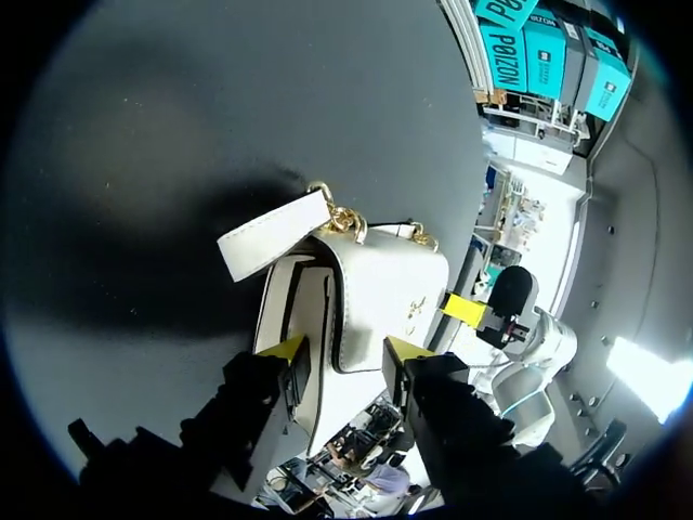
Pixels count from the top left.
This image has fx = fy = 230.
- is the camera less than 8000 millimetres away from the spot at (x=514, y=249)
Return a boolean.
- True
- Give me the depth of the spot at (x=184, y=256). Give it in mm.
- Its depth is about 83 millimetres.
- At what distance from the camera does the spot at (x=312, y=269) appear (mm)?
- Around 111 millimetres.
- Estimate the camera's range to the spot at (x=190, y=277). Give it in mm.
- The spot at (x=190, y=277) sits about 88 millimetres away.
